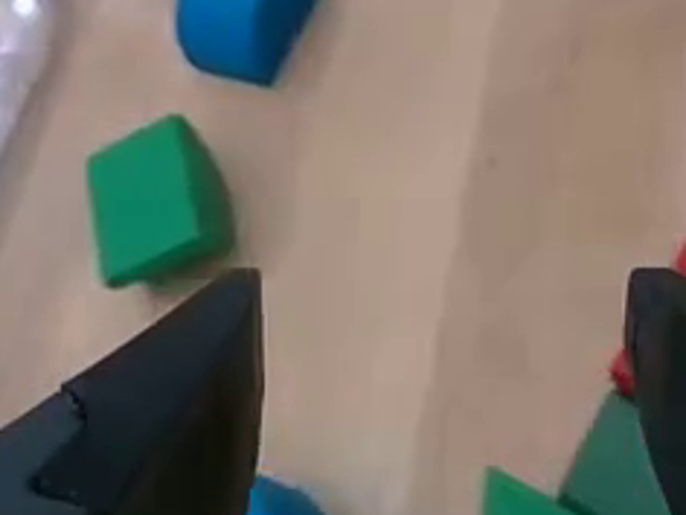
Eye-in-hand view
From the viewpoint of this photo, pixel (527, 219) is 8.3 inches away.
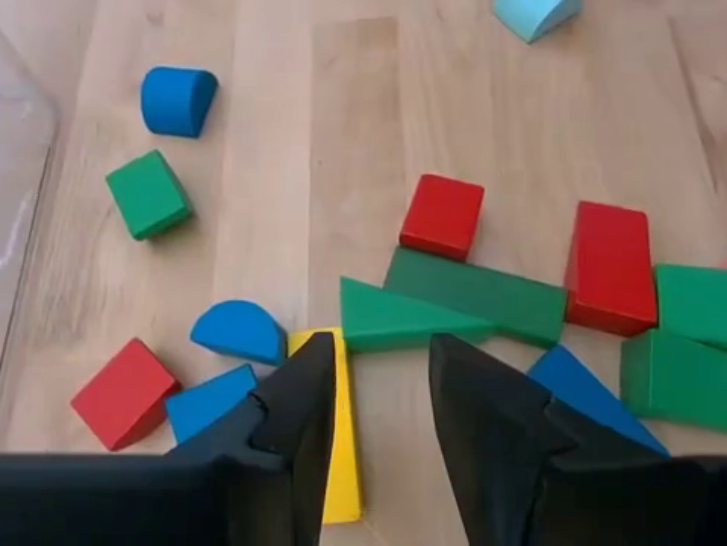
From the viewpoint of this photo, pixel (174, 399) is 7.6 inches away.
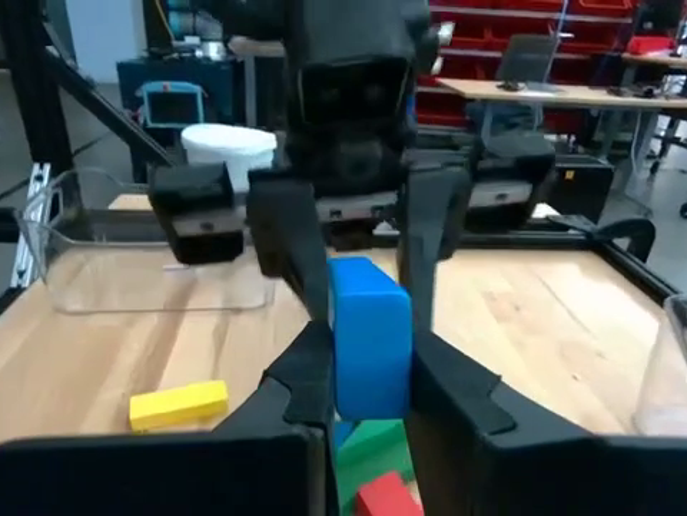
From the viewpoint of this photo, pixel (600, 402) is 15.7 inches away.
